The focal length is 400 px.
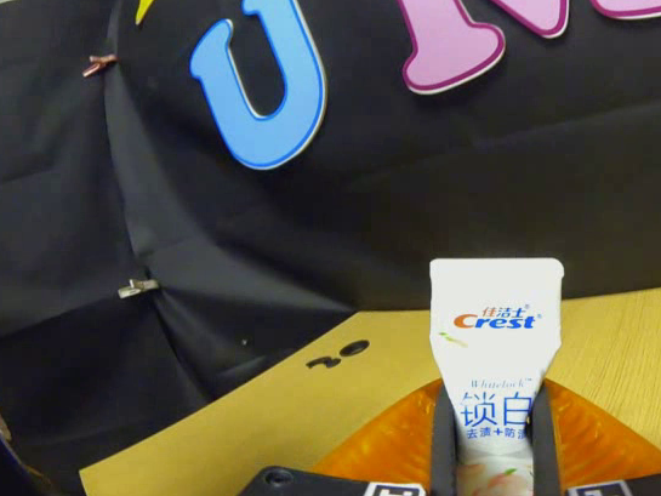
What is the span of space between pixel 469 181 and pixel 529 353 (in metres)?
0.329

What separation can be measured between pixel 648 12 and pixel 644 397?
367 mm

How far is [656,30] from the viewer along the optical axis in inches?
7.51

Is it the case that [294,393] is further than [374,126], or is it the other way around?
[294,393]

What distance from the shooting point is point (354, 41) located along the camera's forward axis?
0.404 meters

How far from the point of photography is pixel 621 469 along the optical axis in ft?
0.201

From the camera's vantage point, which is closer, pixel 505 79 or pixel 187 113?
pixel 505 79

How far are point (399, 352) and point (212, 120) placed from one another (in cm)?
54.4

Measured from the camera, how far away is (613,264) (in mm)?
340

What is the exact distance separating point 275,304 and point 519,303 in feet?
2.425

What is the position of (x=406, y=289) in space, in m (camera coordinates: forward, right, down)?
(0.588, 0.114, 0.072)

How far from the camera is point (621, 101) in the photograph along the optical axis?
0.815 feet

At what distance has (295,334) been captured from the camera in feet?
2.763

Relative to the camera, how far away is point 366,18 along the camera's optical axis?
1.241 feet

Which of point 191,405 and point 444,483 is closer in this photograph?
point 444,483

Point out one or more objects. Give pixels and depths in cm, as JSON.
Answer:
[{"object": "toothpaste", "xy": [495, 372], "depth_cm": 11.5}]

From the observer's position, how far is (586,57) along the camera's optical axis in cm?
25.0

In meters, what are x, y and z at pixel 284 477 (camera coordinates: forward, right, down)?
(0.080, -0.018, 0.061)
